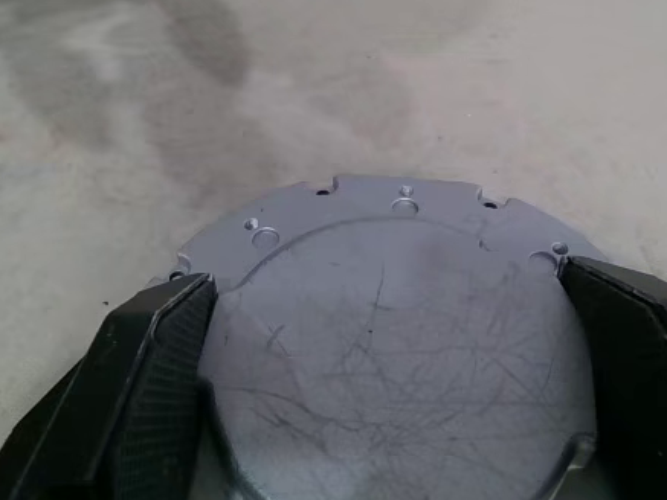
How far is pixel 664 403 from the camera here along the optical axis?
71mm

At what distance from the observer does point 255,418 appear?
3.44 inches

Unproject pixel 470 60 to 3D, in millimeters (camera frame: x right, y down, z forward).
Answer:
(46, -64, 202)

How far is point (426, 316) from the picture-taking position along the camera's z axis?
9.8cm

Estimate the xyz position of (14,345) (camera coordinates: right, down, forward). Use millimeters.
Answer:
(-73, 22, 138)

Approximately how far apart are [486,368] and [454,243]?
25 millimetres

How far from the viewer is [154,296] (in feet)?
0.293

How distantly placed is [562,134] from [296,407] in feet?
0.421

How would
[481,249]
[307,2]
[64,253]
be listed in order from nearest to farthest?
1. [481,249]
2. [64,253]
3. [307,2]

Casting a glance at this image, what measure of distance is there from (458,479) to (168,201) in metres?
0.115

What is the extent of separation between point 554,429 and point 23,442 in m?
0.067

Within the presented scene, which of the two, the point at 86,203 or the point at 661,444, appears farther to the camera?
the point at 86,203

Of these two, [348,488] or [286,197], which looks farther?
[286,197]

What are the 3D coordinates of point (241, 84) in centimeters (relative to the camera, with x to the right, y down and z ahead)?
(-3.0, -5.4, 19.7)

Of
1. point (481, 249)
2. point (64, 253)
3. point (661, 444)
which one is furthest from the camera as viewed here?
point (64, 253)

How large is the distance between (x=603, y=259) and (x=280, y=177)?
3.69 inches

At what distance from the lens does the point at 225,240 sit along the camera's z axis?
114mm

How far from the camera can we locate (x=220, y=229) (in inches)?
4.59

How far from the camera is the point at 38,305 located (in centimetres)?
14.5

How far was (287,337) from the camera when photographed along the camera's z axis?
97 mm

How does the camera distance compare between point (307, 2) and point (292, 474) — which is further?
point (307, 2)

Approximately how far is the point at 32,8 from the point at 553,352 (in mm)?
231

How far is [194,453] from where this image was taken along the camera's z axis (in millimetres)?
87
